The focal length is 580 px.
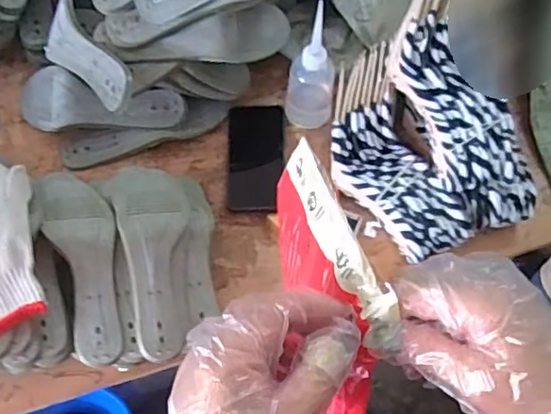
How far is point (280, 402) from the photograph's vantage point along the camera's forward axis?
26.5 cm

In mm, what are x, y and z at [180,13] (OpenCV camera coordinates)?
(-111, -216, 718)

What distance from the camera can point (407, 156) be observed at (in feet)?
2.490

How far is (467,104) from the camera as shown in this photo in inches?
27.56

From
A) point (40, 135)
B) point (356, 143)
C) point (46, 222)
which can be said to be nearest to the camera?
point (46, 222)

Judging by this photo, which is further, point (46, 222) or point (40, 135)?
point (40, 135)

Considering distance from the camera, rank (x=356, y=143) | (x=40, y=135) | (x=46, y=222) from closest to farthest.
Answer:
(x=46, y=222), (x=356, y=143), (x=40, y=135)

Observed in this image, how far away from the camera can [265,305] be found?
289 millimetres

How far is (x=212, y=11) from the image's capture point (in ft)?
2.403

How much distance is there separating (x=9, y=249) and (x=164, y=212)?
17.0 cm

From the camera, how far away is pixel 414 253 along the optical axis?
0.715 meters

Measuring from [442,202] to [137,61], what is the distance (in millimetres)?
410

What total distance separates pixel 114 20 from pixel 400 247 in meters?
0.444

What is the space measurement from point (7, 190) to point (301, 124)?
392 mm

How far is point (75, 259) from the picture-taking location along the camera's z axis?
65.9 centimetres

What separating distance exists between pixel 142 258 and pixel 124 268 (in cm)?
3.4

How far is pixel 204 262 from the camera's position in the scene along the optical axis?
0.705m

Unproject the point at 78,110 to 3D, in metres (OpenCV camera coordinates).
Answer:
(-0.256, -0.118, 0.777)

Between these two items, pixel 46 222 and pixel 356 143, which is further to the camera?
pixel 356 143

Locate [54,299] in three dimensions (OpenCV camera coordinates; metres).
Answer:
(-0.258, 0.110, 0.659)

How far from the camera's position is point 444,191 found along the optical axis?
73.4 cm

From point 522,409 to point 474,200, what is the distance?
19.39 inches
